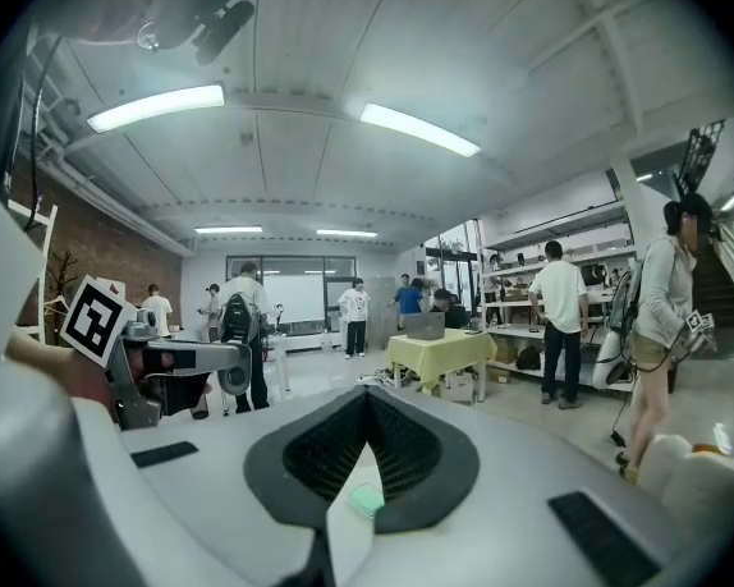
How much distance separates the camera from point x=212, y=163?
The estimated depth of point x=212, y=163 from the camera is 1.67 m.

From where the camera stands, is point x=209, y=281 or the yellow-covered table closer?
Checking point x=209, y=281 against the yellow-covered table, the one with less depth is the yellow-covered table.

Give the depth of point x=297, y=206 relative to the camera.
From the lens, point x=297, y=206 is about 3.01 m away.

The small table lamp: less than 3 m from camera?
I don't see the small table lamp anywhere in the frame.

